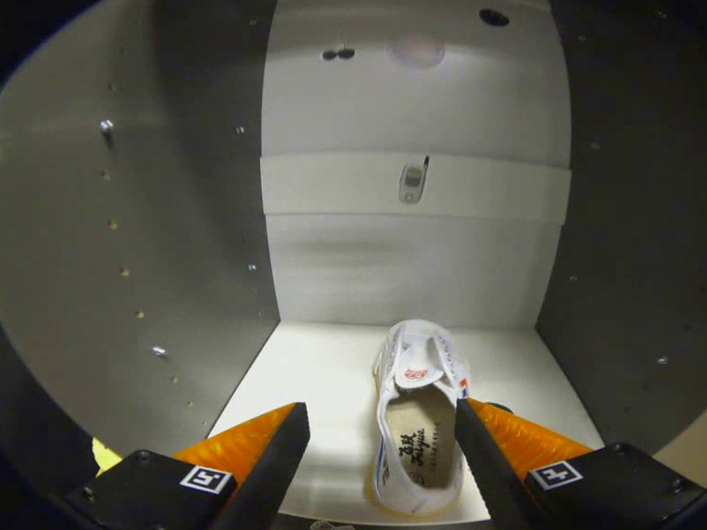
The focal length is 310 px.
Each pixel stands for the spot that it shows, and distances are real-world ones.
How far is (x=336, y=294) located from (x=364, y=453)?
0.216 meters

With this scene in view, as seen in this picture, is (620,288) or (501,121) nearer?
(620,288)

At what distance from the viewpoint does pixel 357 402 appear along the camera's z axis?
0.795 feet

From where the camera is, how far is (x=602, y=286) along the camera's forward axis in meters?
0.210

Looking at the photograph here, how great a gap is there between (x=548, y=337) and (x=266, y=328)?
0.337 meters

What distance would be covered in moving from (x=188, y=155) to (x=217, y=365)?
0.206 metres

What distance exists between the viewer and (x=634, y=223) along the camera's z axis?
0.546ft

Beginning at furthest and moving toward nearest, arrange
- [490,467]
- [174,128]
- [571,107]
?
1. [571,107]
2. [174,128]
3. [490,467]

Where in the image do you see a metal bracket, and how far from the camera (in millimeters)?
[413, 181], 308 millimeters

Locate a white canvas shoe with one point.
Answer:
(420, 436)

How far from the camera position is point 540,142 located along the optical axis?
10.49 inches

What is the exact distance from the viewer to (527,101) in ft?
0.827

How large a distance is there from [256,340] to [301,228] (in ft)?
0.501

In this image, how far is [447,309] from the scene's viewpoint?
35.3cm

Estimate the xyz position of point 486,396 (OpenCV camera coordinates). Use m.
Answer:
(0.118, 0.136, 0.234)

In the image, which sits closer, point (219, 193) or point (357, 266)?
point (219, 193)

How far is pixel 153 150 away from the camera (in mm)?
163

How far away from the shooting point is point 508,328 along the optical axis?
344mm

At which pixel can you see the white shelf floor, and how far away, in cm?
(311, 370), 28.6 cm

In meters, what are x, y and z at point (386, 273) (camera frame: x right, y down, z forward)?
(0.038, 0.011, 0.348)
